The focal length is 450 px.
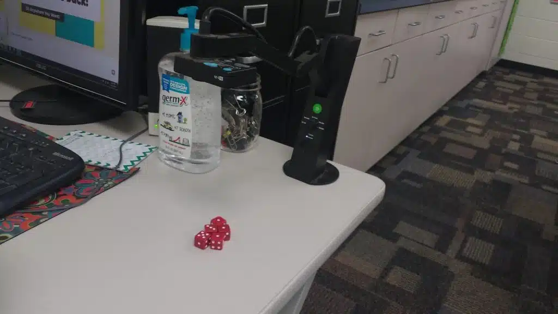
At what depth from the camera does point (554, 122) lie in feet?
10.5

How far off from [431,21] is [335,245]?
189cm

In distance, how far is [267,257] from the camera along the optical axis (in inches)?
19.0

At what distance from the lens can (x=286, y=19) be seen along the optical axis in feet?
3.63

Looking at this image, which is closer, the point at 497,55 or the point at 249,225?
the point at 249,225

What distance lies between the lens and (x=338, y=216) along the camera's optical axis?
1.88ft

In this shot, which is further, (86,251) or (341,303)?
(341,303)

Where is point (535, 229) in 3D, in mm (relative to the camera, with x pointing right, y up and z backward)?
(1086, -306, -1896)

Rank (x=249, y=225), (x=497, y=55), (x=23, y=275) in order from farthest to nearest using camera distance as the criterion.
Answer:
(x=497, y=55)
(x=249, y=225)
(x=23, y=275)

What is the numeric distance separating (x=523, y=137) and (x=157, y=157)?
112 inches

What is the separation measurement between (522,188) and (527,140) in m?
0.77

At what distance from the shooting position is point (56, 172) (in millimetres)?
561

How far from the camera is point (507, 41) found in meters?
4.47

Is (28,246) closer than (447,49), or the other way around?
(28,246)

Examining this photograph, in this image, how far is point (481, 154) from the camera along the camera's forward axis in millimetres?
2572

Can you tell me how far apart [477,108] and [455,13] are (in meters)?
1.11

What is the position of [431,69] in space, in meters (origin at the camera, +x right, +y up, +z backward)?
(0.84, 0.48, -2.47)

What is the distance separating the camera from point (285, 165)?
682mm

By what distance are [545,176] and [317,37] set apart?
1.80 meters

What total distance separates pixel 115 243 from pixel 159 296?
102 millimetres

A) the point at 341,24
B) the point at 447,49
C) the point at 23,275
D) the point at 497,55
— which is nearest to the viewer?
the point at 23,275

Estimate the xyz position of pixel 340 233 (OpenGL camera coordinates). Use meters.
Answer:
(0.07, -0.09, -0.54)

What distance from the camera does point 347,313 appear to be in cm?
136
